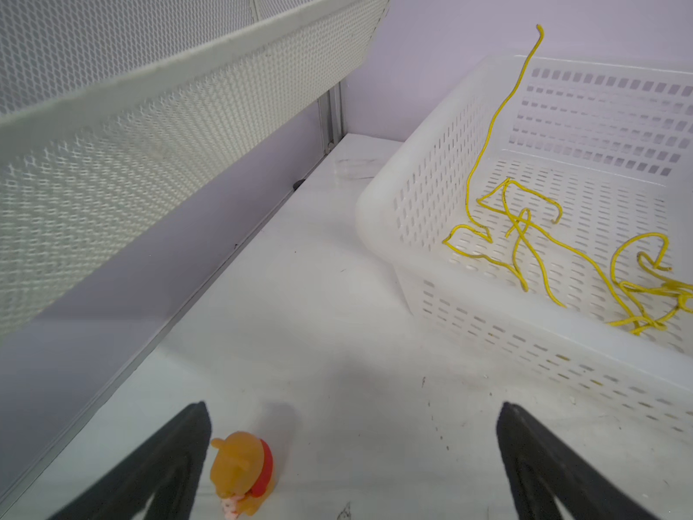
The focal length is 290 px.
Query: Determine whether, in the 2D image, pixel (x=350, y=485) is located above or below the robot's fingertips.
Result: Below.
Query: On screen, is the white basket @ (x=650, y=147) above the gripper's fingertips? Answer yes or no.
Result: Yes.
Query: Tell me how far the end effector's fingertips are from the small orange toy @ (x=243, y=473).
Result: 0.092 metres.
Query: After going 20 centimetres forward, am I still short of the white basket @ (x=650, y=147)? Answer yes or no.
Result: Yes.
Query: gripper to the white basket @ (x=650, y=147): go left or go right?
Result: Right.
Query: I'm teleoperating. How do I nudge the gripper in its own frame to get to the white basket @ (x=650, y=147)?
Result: Right: 0.319 metres, up: 0.045 metres, forward: 0.262 metres.
